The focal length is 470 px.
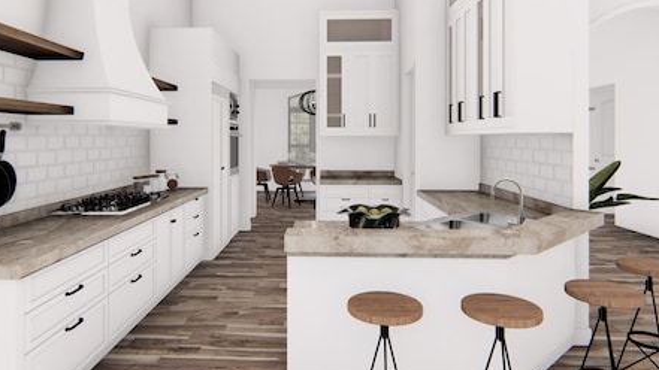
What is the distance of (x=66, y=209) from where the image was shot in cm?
327

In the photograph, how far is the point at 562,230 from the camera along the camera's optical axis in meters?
2.50

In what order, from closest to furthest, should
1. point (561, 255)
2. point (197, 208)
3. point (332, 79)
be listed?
point (561, 255) → point (197, 208) → point (332, 79)

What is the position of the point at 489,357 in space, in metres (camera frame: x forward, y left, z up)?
(2.32, -0.76, -0.82)

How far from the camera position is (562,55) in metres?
2.91

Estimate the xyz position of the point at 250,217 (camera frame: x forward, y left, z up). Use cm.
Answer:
(729, 125, -50)

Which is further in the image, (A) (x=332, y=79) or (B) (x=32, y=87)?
(A) (x=332, y=79)

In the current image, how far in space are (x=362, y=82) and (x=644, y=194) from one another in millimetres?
4260

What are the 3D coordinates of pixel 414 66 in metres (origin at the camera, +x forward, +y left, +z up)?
(4.63, -0.83, 1.18)

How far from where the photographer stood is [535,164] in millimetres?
3535

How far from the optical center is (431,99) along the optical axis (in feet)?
14.6

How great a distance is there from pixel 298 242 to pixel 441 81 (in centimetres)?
276

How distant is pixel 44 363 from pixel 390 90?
4875 millimetres

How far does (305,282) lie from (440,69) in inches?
111

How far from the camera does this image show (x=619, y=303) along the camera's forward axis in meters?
2.32

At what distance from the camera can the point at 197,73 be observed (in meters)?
5.08

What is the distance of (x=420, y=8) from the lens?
4.41m

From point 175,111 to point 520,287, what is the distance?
4000mm

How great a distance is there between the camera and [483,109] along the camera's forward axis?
3.45 m

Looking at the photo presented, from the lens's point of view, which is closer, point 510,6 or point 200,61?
point 510,6

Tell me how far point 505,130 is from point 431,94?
4.78ft

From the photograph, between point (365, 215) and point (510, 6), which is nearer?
point (365, 215)

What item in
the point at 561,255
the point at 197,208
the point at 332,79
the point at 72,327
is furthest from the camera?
the point at 332,79
